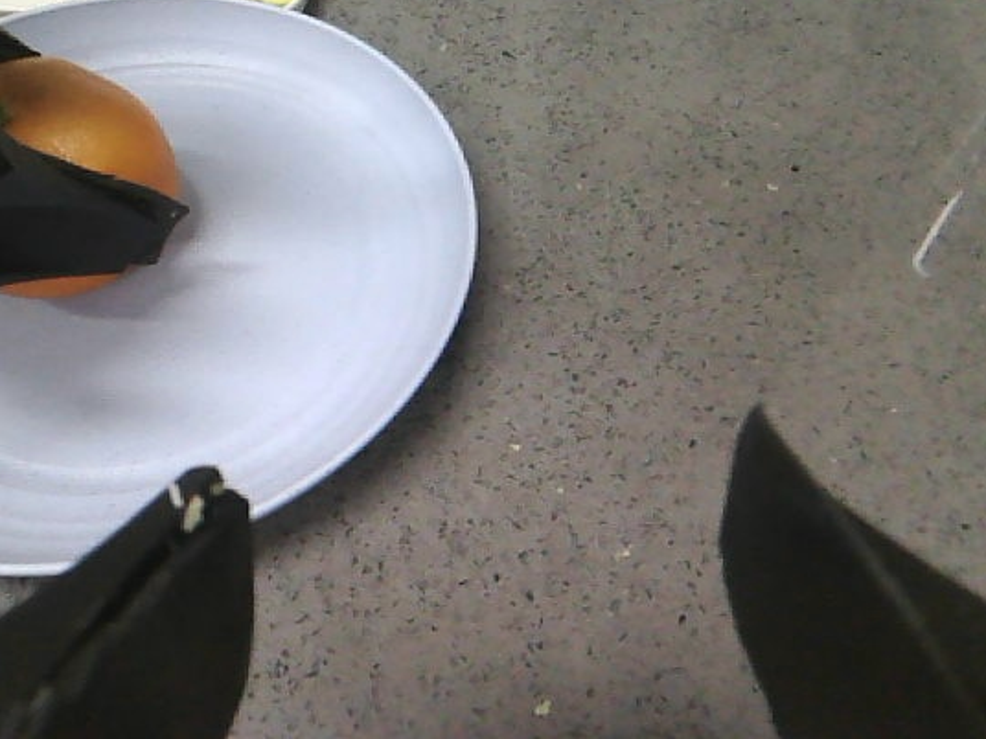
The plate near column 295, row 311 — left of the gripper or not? yes
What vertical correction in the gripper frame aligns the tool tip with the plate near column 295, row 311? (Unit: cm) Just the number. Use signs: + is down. 4.4
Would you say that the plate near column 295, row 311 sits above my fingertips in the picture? yes
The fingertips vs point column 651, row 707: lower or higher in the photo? higher
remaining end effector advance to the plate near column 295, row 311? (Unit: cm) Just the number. 17.6
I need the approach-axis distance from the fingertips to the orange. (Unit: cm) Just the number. 16.5
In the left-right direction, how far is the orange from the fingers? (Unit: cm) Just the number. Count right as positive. -12.2
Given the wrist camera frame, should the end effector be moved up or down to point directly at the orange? up
